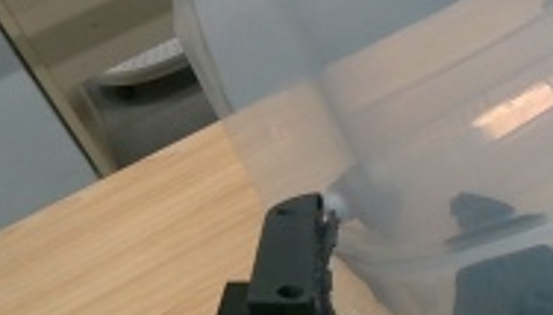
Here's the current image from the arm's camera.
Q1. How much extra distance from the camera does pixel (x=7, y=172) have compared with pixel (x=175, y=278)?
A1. around 104.5 centimeters

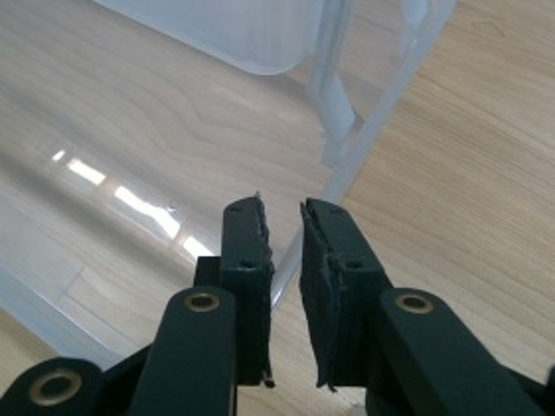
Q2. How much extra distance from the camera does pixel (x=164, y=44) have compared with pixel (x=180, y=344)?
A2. around 21.4 centimeters

